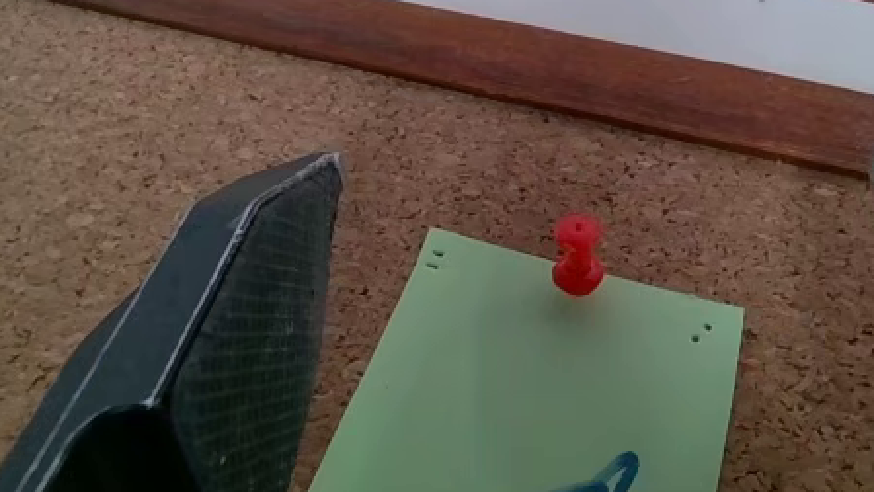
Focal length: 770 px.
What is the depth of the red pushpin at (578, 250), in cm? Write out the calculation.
Actual span ≈ 1.3 cm
Endpoints: (578, 215), (578, 295)
Span in pixels = 295 - 215 = 80 px
Distance = focal length * actual span / span in pixels = 770 * 1.3 / 80 = 12.5 cm
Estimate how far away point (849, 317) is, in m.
0.116
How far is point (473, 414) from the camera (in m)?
0.111
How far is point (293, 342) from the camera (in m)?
0.080
